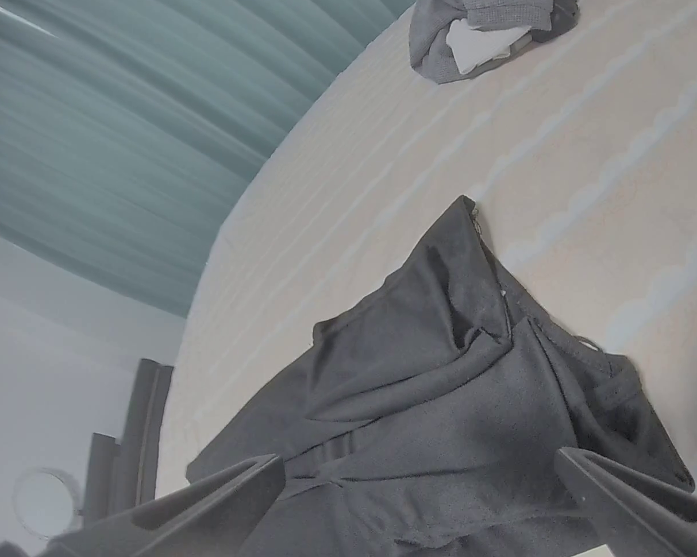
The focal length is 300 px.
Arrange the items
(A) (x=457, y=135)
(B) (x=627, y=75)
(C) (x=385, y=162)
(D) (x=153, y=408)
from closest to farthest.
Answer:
(B) (x=627, y=75) < (A) (x=457, y=135) < (C) (x=385, y=162) < (D) (x=153, y=408)

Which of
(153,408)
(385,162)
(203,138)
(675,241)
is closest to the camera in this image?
(675,241)

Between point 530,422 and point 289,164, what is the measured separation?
0.891 meters

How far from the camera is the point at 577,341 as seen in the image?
0.114 meters

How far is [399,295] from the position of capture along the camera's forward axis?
0.211m

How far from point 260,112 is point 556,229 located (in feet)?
5.406

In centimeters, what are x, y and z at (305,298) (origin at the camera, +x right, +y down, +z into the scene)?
(-5.3, 2.4, 37.1)

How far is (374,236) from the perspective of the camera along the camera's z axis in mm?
307

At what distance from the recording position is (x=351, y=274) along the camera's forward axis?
1.010ft

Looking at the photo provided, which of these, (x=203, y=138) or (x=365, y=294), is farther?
(x=203, y=138)

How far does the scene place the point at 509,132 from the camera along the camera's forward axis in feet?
0.712

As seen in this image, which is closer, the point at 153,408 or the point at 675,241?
the point at 675,241

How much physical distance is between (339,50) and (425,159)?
1.360m

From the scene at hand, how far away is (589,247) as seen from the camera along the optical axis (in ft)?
0.426

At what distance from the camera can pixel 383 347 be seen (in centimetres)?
20.1

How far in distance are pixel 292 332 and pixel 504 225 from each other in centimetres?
26.6

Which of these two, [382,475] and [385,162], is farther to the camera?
[385,162]

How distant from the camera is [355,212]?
36.6 cm

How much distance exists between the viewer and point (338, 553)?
0.517ft

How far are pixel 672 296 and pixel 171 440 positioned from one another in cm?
100.3

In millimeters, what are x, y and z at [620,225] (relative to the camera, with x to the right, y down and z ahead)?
(144, -33, 119)

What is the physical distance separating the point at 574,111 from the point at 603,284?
0.494 ft

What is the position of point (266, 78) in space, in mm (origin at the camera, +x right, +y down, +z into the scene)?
(-432, -967, 1333)
